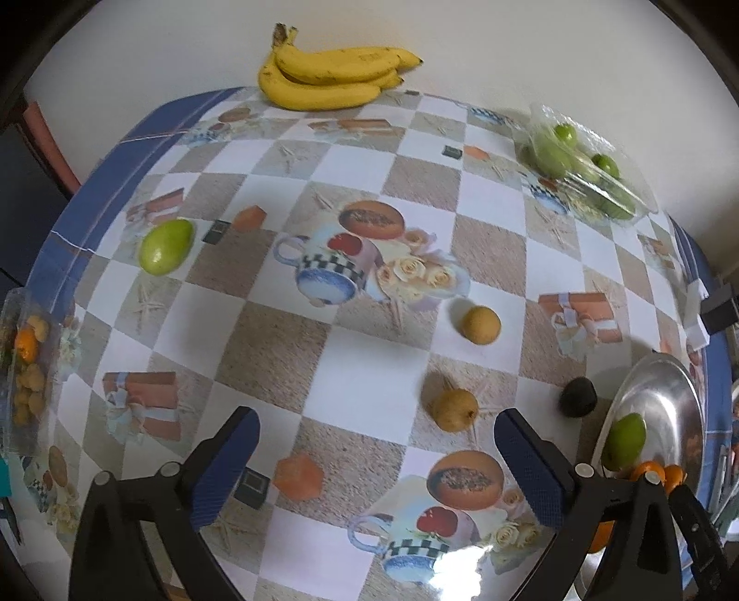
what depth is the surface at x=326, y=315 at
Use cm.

approximately 18.7 centimeters

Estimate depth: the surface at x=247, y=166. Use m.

approximately 0.237 meters

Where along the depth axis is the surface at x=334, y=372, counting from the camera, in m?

approximately 0.174 meters

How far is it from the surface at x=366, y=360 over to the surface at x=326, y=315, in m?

approximately 0.040 meters

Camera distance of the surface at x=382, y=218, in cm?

approximately 21.6 centimeters

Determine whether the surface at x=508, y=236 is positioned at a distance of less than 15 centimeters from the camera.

no

